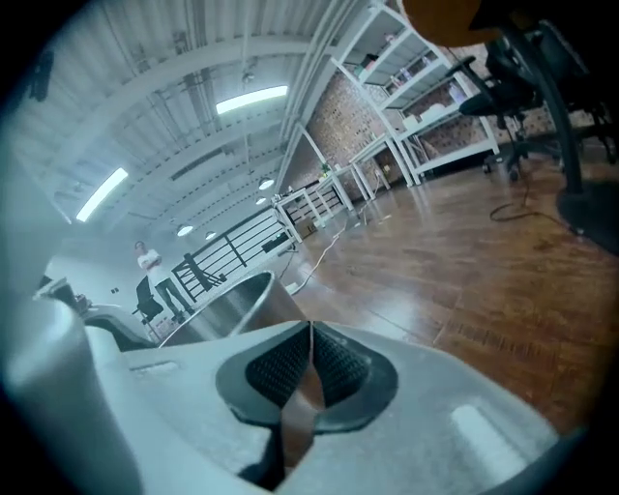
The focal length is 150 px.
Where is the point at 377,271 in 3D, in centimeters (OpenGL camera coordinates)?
(26.8, -9.1, -55.8)

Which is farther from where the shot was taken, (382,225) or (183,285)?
(183,285)

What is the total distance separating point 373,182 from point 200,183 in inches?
187.10

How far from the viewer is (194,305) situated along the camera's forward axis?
246.5 centimetres

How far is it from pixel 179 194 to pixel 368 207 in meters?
4.946

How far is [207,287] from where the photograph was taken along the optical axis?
3239 mm

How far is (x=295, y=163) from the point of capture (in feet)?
15.171

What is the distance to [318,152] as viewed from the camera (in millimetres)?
3262

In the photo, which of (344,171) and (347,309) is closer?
(347,309)

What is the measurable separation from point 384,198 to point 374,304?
1.820 m

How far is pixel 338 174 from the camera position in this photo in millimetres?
2469

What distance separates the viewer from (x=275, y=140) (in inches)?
151.95

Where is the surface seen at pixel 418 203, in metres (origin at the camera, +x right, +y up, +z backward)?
(0.813, 0.346, -0.941)

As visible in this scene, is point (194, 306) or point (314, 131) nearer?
point (194, 306)

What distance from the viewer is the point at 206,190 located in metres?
3.827

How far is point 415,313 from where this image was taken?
30.2 cm

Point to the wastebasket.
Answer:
[227, 300]

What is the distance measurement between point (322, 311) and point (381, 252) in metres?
0.396
